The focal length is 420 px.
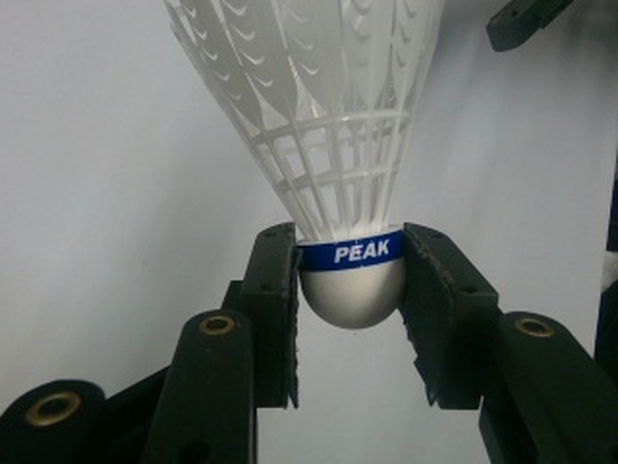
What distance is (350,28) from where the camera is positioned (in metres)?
0.064

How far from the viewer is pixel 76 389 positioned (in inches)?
2.24

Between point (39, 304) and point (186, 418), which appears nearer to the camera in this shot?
point (186, 418)

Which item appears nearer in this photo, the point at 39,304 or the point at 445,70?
the point at 39,304

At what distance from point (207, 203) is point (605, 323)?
287 mm

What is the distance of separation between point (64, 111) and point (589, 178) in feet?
1.124

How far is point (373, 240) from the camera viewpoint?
0.261ft

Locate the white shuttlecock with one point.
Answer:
[342, 145]

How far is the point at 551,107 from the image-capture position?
0.280 m

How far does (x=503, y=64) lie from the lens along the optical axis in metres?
0.290

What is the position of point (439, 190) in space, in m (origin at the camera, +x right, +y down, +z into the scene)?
(0.081, -0.026, 0.259)

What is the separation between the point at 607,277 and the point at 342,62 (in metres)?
0.348

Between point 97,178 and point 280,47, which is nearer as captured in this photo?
point 280,47

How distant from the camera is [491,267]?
0.244m

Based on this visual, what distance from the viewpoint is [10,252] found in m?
0.243

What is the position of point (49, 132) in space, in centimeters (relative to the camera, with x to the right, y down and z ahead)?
(-16.7, -6.4, 26.8)

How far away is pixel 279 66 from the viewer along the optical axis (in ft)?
0.223

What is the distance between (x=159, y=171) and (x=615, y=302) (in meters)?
0.332
